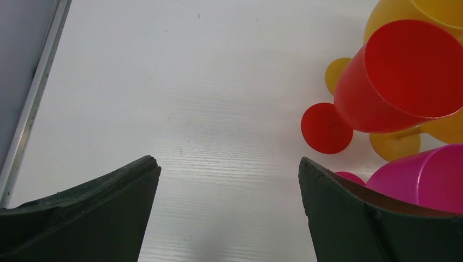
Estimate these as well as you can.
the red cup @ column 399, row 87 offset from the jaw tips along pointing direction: 9 cm
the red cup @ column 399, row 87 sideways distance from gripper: 15 cm right
